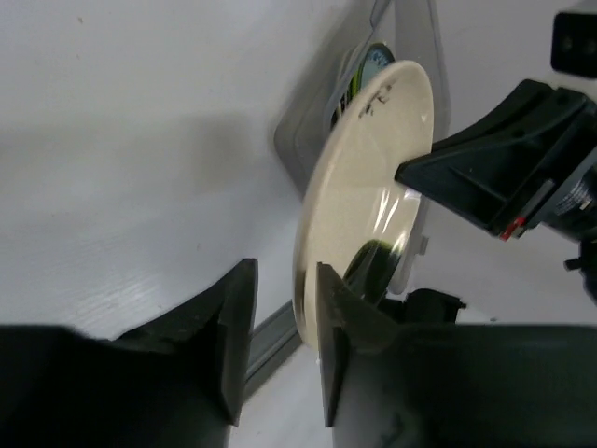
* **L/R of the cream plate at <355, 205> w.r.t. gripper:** right
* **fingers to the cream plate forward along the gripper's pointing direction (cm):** 5.8
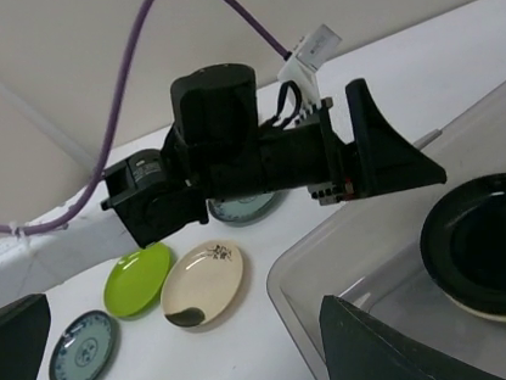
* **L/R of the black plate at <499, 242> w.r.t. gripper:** right
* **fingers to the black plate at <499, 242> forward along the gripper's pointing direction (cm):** 22.7
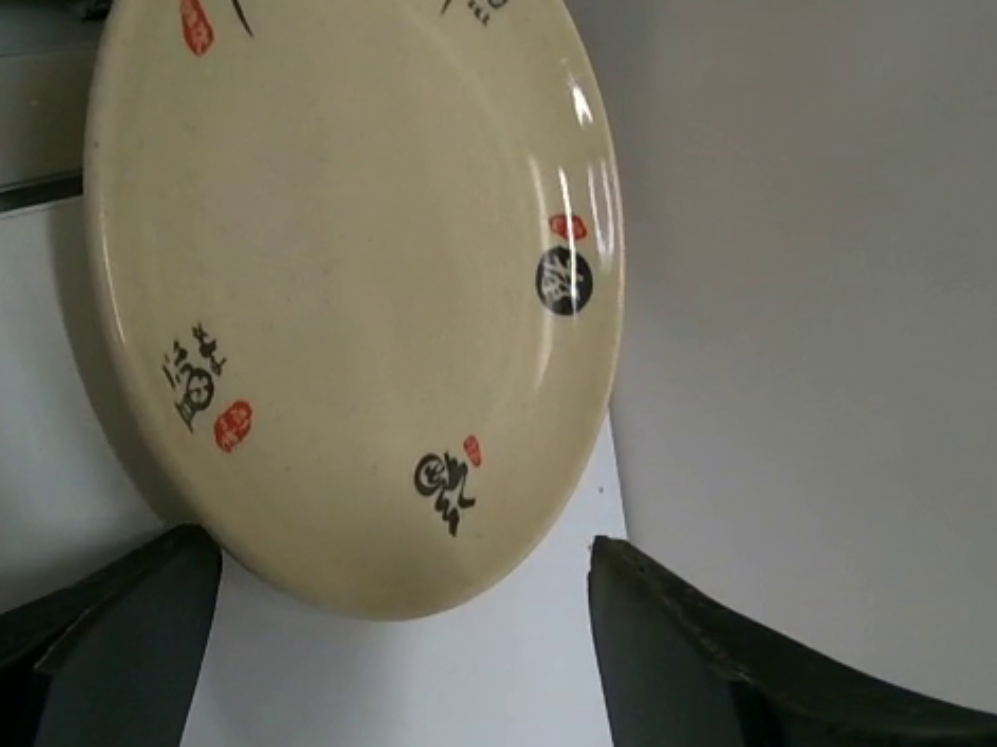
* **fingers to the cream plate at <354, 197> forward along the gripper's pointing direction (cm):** 6.7
